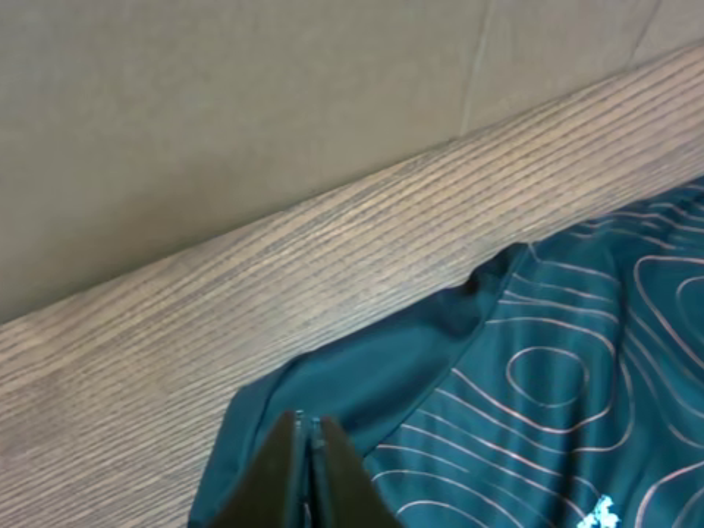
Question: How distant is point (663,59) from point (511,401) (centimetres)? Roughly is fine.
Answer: It's about 30 cm.

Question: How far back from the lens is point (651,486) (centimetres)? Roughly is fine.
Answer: Roughly 21 cm.

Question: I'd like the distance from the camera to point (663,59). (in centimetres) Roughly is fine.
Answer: That's 37 cm.

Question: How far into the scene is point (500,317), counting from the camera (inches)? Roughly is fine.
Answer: It's 9 in away.

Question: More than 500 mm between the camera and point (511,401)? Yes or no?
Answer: no

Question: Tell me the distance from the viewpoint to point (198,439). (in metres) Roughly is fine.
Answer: Approximately 0.23 m.

